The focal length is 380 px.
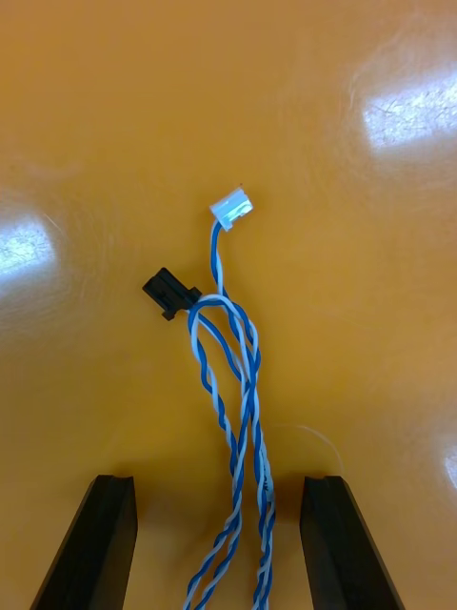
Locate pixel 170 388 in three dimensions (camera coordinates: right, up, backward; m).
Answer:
(-0.013, -0.021, -0.097)

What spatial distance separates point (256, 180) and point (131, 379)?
0.058 meters

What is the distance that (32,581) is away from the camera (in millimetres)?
112

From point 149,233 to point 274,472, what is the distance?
7.0 cm

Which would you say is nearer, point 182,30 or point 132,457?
point 182,30

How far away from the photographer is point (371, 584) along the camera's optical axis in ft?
0.227

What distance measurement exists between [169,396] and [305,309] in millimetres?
41

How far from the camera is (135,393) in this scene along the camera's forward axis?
3.83 inches

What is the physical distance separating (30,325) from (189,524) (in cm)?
7.0

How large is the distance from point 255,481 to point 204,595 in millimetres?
41

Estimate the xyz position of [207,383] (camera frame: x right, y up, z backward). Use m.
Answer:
(-0.003, -0.020, -0.096)

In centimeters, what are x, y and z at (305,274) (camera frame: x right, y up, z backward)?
(2.0, 0.7, -8.9)

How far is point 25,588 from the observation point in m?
0.113

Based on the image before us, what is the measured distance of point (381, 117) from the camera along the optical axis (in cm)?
8.2

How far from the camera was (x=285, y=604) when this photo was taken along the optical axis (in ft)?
0.363

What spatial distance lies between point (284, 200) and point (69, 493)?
3.84 inches

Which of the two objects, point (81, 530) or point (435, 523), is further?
point (435, 523)

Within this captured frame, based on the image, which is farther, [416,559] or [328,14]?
[416,559]

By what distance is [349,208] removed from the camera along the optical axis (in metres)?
0.086

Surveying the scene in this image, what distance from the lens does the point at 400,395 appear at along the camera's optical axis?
95mm

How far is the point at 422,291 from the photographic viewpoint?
0.090 meters
